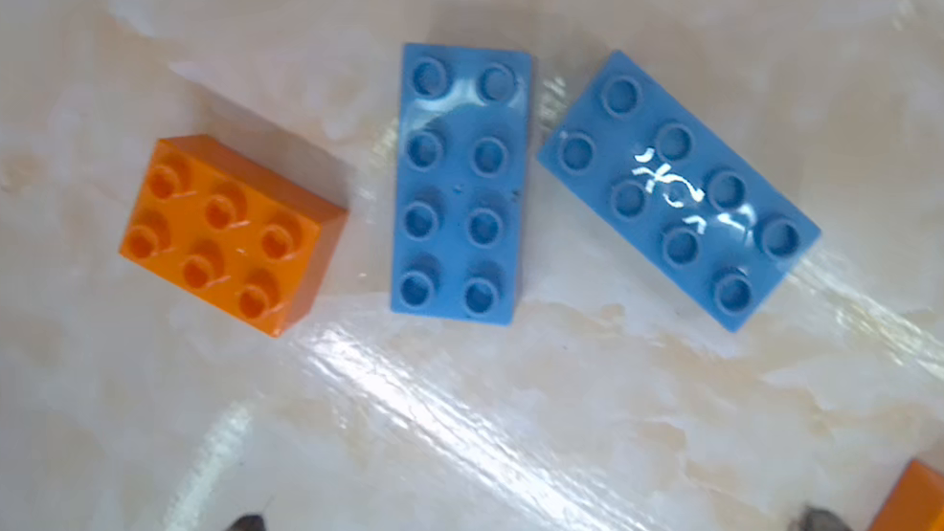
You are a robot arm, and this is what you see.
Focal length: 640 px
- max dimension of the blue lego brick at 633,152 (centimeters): 6.3
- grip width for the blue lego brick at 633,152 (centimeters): 3.1
